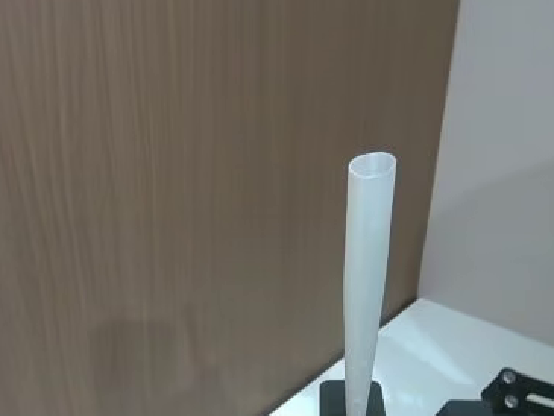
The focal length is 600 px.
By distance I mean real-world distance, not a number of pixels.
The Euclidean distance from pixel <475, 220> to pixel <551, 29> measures 22 centimetres.
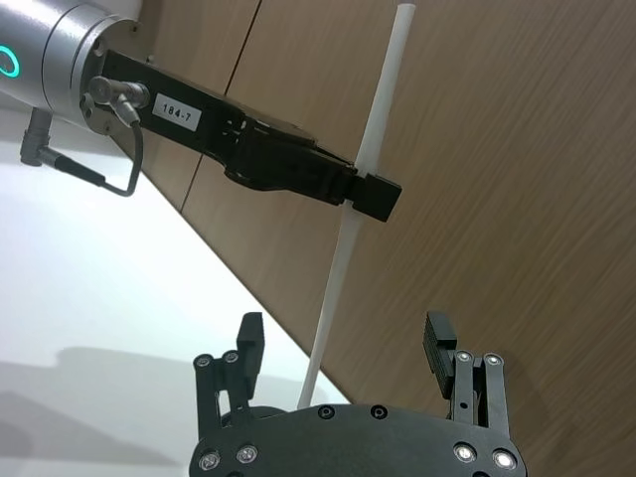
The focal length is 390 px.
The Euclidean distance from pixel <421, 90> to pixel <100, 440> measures 44 centimetres.
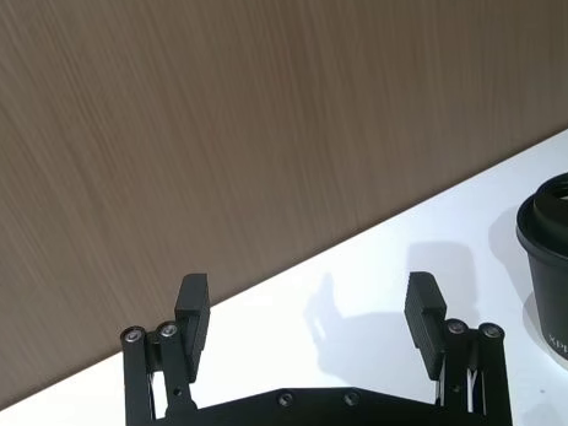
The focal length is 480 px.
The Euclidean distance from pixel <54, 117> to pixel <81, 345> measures 19 centimetres.
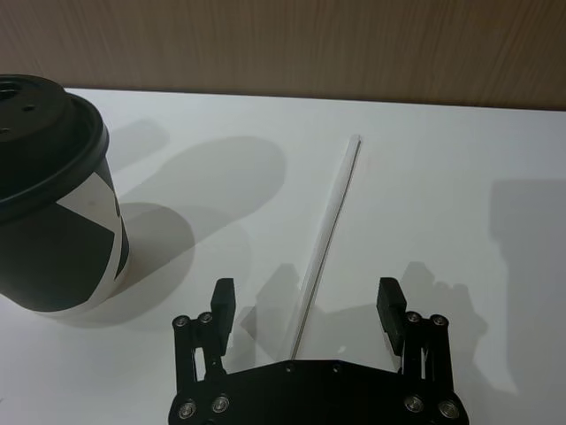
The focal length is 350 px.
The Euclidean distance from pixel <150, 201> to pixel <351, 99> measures 23 centimetres.
